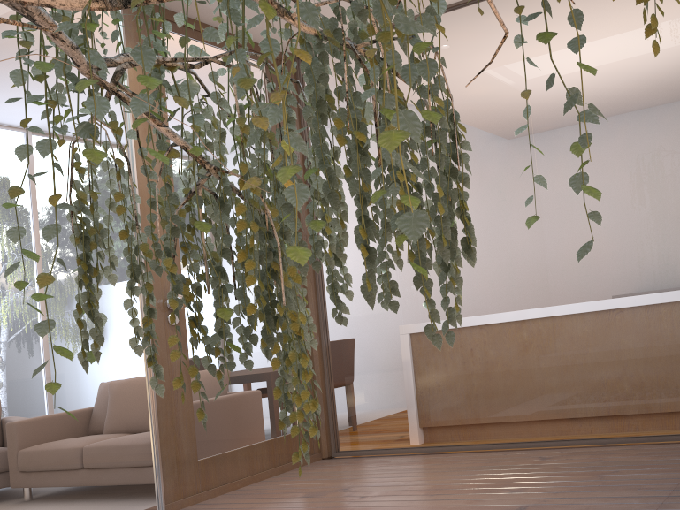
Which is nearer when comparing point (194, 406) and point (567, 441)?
point (567, 441)

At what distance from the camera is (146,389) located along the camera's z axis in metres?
3.75

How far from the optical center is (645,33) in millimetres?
1034

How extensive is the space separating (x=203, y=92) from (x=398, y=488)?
7.64 feet

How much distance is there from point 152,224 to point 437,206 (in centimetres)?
65

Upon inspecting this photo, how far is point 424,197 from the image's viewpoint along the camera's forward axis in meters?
4.24

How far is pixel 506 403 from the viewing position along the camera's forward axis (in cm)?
388

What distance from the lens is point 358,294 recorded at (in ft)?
14.8

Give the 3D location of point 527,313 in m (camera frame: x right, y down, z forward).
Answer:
(0.97, 0.31, 3.82)

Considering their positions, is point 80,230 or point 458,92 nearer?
point 80,230

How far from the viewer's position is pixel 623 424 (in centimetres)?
347

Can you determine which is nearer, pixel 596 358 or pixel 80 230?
pixel 80 230

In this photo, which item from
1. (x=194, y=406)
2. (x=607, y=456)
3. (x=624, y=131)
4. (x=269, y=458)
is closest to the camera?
(x=607, y=456)

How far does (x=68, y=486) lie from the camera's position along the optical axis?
11.2 feet

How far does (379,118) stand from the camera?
132 centimetres

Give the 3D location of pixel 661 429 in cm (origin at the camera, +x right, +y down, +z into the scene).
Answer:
(155, 85, 335)

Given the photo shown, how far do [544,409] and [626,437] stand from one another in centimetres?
46

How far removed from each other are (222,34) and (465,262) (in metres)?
2.60

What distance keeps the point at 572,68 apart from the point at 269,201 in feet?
8.54

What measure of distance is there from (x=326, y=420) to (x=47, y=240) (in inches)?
134

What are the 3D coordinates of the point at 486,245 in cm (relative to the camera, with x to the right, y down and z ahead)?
(78, -6, 398)

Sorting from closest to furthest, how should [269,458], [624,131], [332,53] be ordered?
[332,53] → [624,131] → [269,458]

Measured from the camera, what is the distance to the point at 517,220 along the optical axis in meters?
3.87
